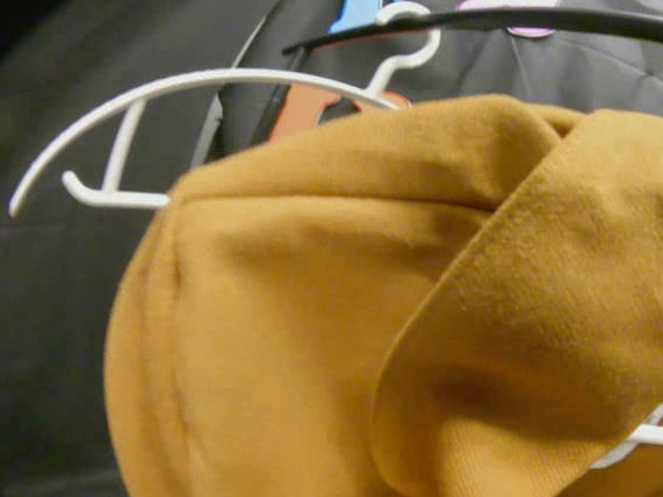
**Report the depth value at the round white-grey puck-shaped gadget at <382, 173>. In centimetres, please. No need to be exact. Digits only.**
No round white-grey puck-shaped gadget in this image.

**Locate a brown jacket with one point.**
<337, 328>

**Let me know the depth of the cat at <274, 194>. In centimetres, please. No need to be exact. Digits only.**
Not in this picture.

